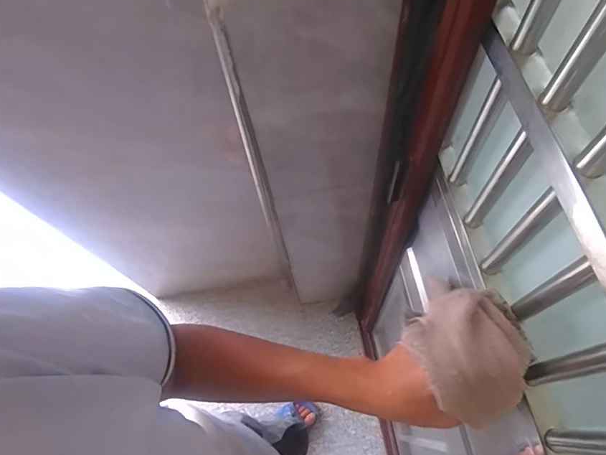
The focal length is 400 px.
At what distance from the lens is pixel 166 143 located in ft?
2.553

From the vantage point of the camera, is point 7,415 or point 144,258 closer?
point 7,415

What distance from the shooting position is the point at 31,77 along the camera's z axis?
1.972 ft

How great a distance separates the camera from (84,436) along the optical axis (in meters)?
0.211

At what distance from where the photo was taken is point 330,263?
1157mm

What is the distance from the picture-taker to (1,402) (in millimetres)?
196

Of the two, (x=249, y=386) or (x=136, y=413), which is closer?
(x=136, y=413)

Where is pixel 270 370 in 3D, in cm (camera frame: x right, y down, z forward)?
(-3.1, 13.7, 38.3)

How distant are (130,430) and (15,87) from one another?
58.7cm

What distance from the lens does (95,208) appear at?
0.920m

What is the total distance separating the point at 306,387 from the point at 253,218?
68.6cm

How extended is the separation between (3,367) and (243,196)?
772 mm

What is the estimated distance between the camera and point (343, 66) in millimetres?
501

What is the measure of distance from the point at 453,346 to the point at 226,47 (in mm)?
384

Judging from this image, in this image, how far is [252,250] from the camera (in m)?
1.197

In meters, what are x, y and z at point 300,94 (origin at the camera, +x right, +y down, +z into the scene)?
(-0.002, -0.174, 0.527)

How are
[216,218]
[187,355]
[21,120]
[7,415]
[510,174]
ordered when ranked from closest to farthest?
[7,415]
[510,174]
[187,355]
[21,120]
[216,218]

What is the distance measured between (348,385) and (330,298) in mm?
1035

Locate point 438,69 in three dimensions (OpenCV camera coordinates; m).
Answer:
(0.133, -0.155, 0.392)

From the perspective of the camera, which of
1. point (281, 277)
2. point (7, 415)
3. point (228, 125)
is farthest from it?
point (281, 277)

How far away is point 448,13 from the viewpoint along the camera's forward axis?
14.06 inches

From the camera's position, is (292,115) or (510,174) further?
(292,115)

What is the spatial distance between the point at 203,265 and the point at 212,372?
88.8cm
